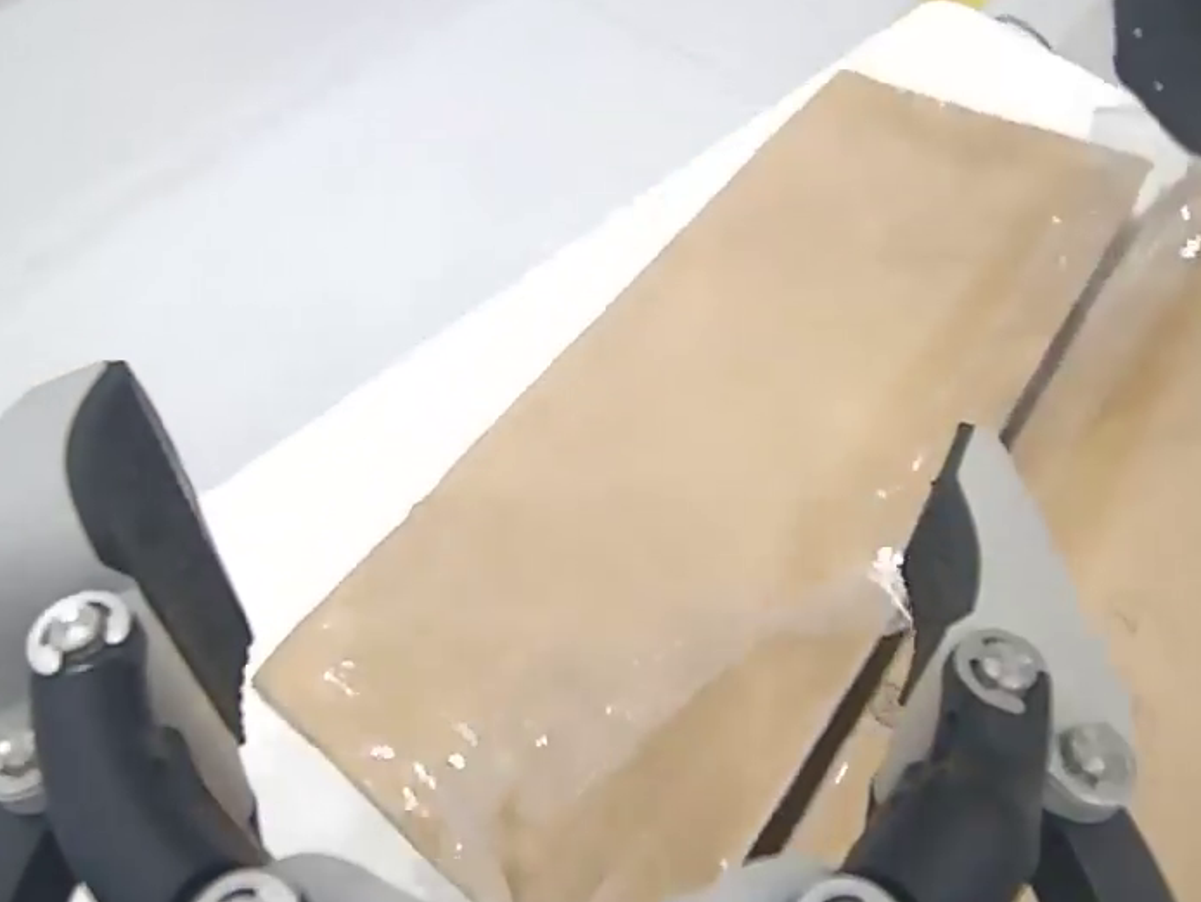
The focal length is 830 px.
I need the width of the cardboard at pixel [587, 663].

114 millimetres

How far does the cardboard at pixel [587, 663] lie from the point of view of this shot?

200 millimetres

